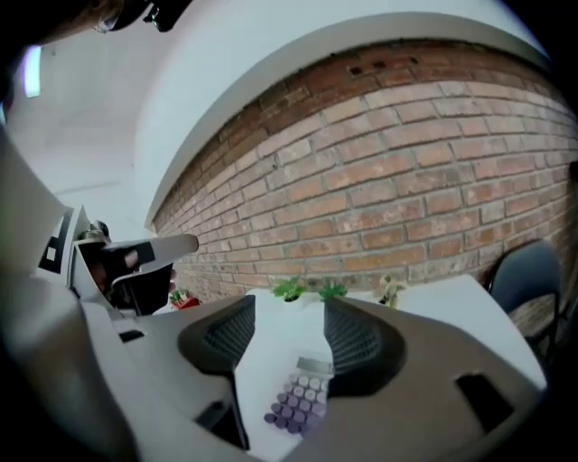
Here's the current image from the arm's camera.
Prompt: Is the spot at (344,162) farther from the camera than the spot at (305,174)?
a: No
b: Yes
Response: a

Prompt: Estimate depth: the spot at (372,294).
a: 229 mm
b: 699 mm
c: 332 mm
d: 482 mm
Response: c

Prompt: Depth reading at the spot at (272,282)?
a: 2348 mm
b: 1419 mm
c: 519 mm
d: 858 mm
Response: c

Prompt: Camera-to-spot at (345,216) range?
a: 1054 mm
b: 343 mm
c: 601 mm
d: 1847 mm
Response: b

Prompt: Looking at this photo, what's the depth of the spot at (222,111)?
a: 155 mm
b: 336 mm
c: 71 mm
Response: b

